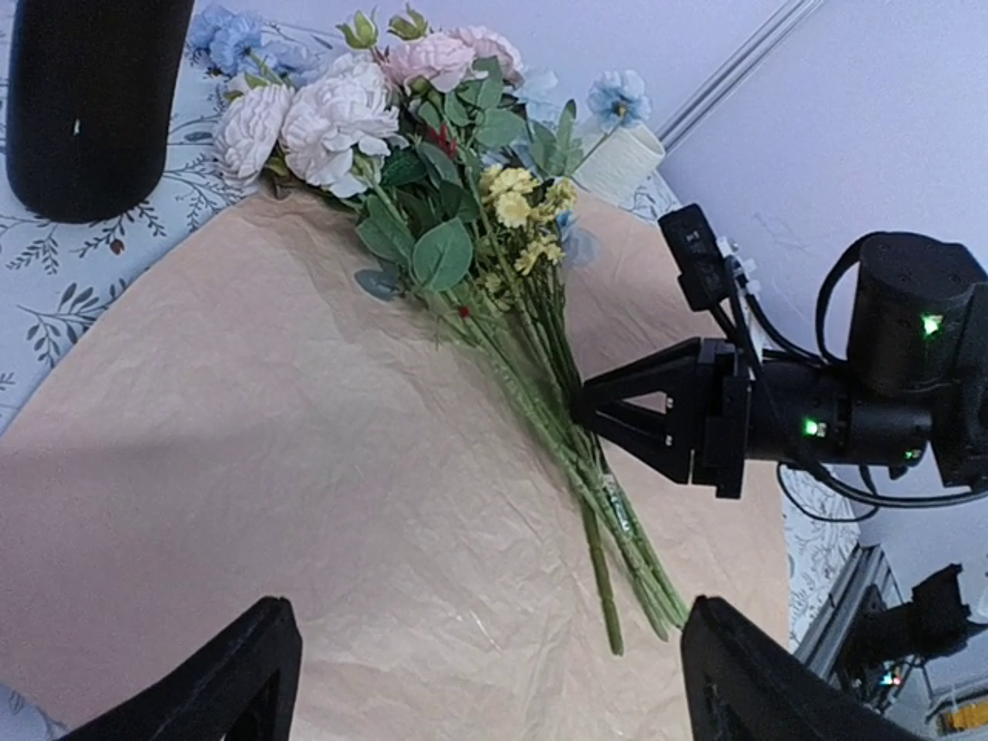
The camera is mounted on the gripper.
from the camera's view, the black vase at <94, 62> is, relative to the cloth at <263, 428>, on the left.
direction to move the cloth at <263, 428> to reach the green leaf at <443, 250>, left or right: right
The depth of the green leaf at <443, 250> relative to the black vase at <94, 62>, from the camera's perspective: farther.
Vertical direction in the photo, the cloth at <263, 428> to the green leaf at <443, 250>: up.
The black vase at <94, 62> is the target; the vertical direction the cloth at <263, 428> needs to travel in the image is up.
